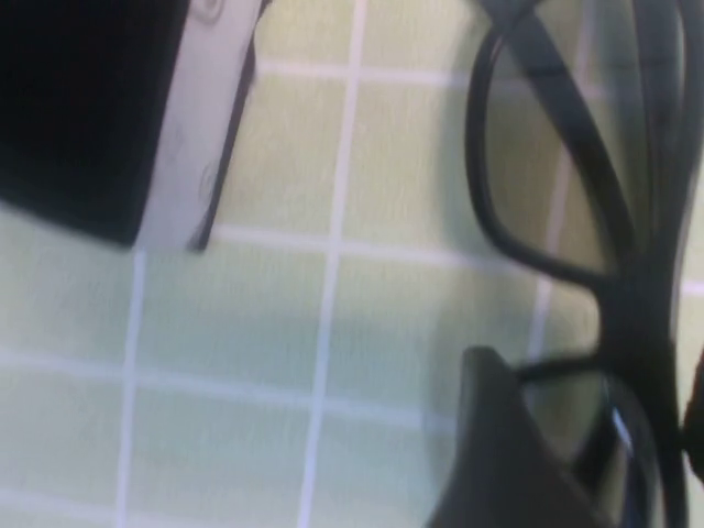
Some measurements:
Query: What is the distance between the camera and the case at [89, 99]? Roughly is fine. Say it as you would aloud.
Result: Thirteen centimetres
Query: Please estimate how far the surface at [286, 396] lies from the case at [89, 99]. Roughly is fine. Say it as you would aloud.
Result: Nine centimetres
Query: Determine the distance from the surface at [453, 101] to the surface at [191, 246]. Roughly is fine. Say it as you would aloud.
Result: Seven centimetres
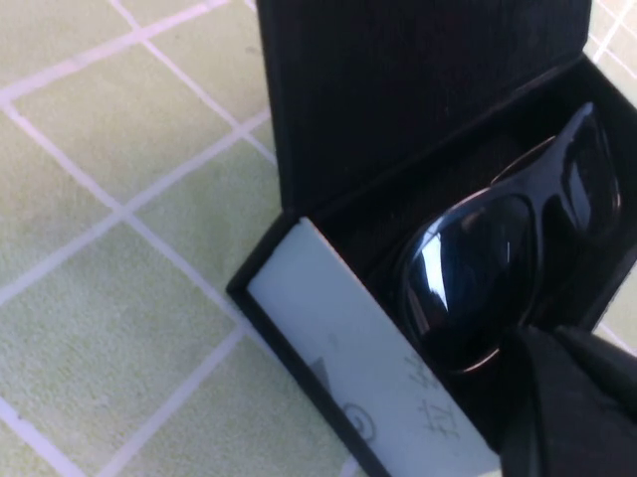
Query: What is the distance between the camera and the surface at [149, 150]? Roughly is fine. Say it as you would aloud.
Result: Fifteen centimetres
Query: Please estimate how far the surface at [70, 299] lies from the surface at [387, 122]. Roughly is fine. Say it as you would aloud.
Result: Eight centimetres
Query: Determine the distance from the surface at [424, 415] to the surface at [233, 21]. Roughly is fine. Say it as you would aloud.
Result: Fourteen centimetres
